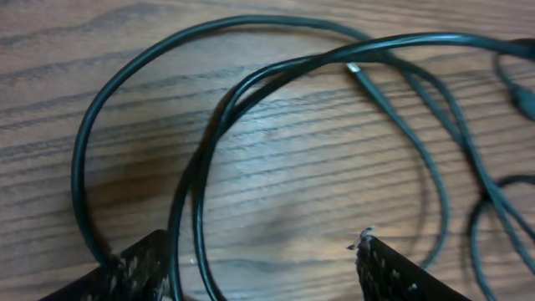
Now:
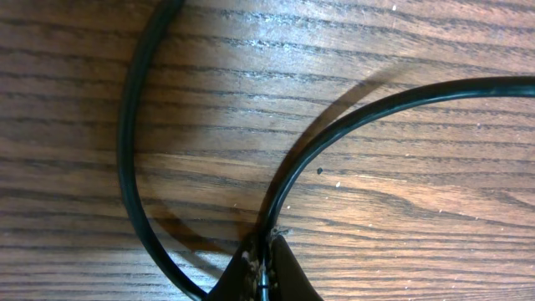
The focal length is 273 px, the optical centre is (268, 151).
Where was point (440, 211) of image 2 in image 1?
[296, 262]
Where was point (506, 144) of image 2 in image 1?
[329, 197]
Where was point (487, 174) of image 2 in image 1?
[325, 223]
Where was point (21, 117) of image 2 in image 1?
out of view
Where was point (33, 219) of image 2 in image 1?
out of view
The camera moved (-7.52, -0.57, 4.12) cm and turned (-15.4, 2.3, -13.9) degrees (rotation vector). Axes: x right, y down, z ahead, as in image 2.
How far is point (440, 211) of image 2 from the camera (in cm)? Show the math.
Match in image 1: (296, 262)
Lens distortion: small
Corrected for the turn = (296, 262) rotated by (15.4, -2.3, 13.9) degrees = (266, 186)
Shift in x = 266 − 440 = -174 px
Pixels from centre = 266 − 268 = -2 px
Depth = (focal length × move right − pixels from centre × move ahead) / shift = (273 × (-7.52) − (-2) × 4.12) / (-174) = (-2052.96 − (-8.24)) / (-174) = -2044.72 / (-174) = 11.8 cm
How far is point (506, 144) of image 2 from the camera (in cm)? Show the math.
Match in image 1: (329, 197)
Lens distortion: small
Corrected for the turn = (329, 197) rotated by (15.4, -2.3, 13.9) degrees = (313, 135)
Shift in x = 313 − 506 = -193 px
Pixels from centre = 313 − 268 = 45 px
Depth = (focal length × move right − pixels from centre × move ahead) / shift = (273 × (-7.52) − 45 × 4.12) / (-193) = (-2052.96 − 185.4) / (-193) = -2238.36 / (-193) = 11.6 cm
